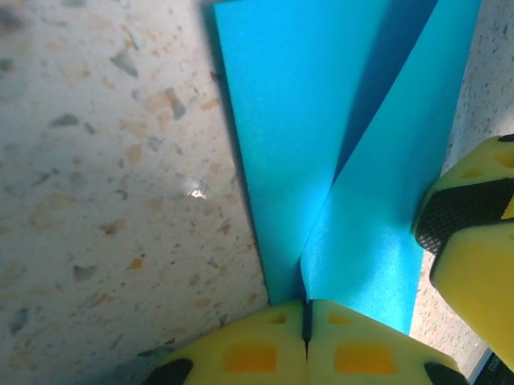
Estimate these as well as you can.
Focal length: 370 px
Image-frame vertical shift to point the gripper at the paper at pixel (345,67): up
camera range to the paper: 3 in
